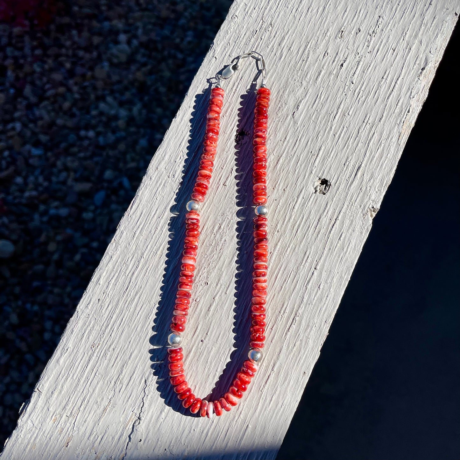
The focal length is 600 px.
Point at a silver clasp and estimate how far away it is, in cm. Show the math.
Location: (236, 67)
Edges: (215, 74), (264, 61)
Size in pixels = √((264 − 215)² + (74 − 61)²) = 51 px
Real size ≈ 3.1 cm
Depth = focal length × real size / size in pixels = 600 × 3.1 / 51 = 36.5 cm
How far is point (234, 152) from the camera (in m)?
0.37
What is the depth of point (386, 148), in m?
0.36
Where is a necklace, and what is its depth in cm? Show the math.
Location: (192, 250)
Edges: (208, 415), (244, 53)
Size in pixels = √((244 − 208)² + (415 − 53)²) = 364 px
Real size ≈ 21.2 cm
Depth = focal length × real size / size in pixels = 600 × 21.2 / 364 = 34.9 cm
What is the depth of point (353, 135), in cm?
36.3
